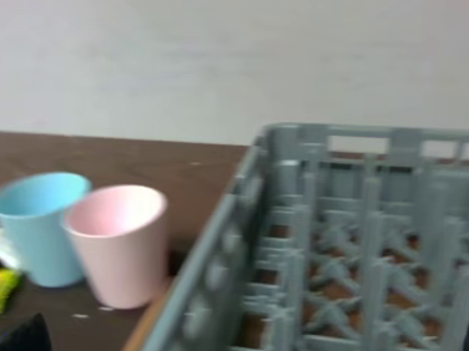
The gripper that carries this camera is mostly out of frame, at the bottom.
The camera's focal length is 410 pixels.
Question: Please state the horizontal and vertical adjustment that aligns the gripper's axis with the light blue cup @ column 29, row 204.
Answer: Go 8.1 in left and 3.3 in down.

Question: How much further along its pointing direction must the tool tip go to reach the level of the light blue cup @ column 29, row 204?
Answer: Close to 9.9 in.

